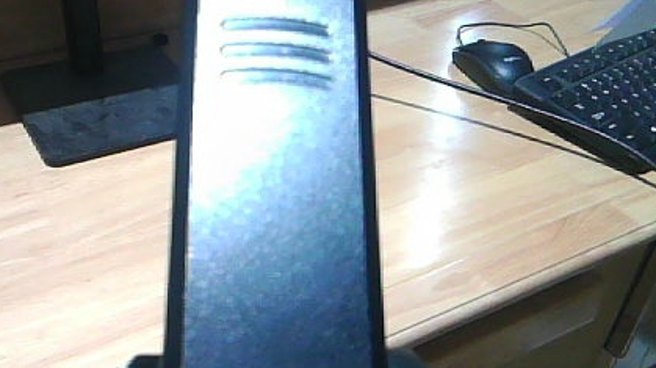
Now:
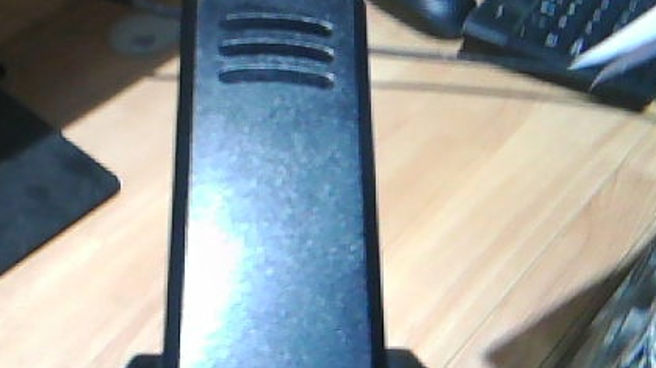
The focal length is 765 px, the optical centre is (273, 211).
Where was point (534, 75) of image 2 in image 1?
[561, 133]
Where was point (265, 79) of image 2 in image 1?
moved
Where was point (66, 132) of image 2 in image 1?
hidden
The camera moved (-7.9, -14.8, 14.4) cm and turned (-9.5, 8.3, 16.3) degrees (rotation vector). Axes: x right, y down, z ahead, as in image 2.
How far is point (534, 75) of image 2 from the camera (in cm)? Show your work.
In image 1: (561, 133)
Lens distortion: small
Without the rotation = (561, 133) rotated by (9.5, -8.3, -16.3) degrees = (399, -54)
Disparity in x = 399 - 534 = -135 px
Pixels from centre = 399 - 273 = 126 px
Depth = (focal length · move right - pixels from centre · move ahead) / disparity = (765 · (-7.9) - 126 · 14.4) / (-135) = (-6043.5 - 1814.4) / (-135) = -7857.9 / (-135) = 58.2 cm
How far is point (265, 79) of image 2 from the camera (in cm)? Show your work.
In image 1: it moved, so can't triangulate
Estimated depth ≈ 12.2 cm
